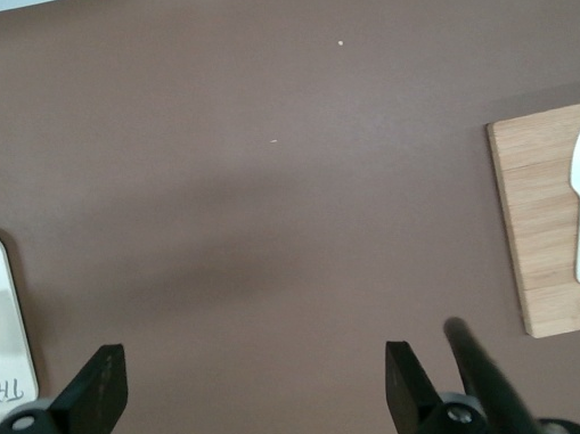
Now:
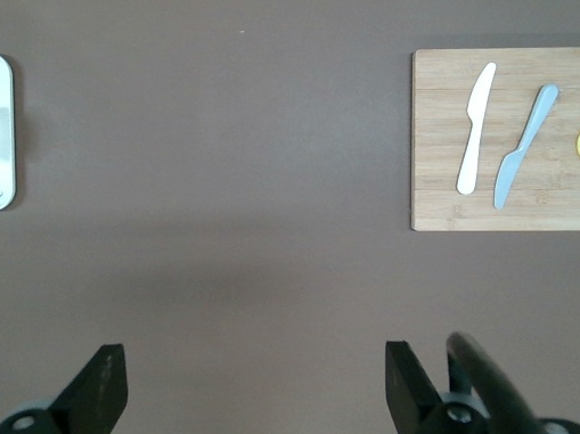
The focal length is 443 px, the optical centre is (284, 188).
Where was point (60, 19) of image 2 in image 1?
[49, 171]
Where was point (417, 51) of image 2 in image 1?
[495, 124]
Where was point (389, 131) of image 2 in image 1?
[477, 224]
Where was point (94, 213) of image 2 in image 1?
[139, 394]
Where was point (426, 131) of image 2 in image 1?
[525, 218]
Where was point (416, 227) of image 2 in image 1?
[535, 333]
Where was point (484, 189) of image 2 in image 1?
out of view
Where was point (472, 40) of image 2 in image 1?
[555, 94]
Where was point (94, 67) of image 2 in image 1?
[102, 221]
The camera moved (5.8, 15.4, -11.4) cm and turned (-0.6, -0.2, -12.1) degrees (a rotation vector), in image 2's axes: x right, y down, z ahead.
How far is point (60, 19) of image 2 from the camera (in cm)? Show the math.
Match in image 1: (49, 171)
Lens distortion: small
Without the rotation = (49, 171) rotated by (0.6, 0.2, 12.1) degrees = (60, 118)
Shift in y = 118 - 19 = 99 px
Pixels from centre = 118 - 188 = -70 px
Depth = (focal length * move down - pixels from centre * move ahead) / shift = (443 * 15.4 - (-70) * (-11.4)) / 99 = (6822.2 - 798) / 99 = 6024.2 / 99 = 60.9 cm
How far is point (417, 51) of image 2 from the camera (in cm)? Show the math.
Match in image 1: (495, 124)
Lens distortion: small
Without the rotation = (495, 124) rotated by (0.6, 0.2, 12.1) degrees = (506, 165)
Shift in y = 165 - 51 = 114 px
Pixels from centre = 165 - 188 = -23 px
Depth = (focal length * move down - pixels from centre * move ahead) / shift = (443 * 15.4 - (-23) * (-11.4)) / 114 = (6822.2 - 262.2) / 114 = 6560 / 114 = 57.5 cm
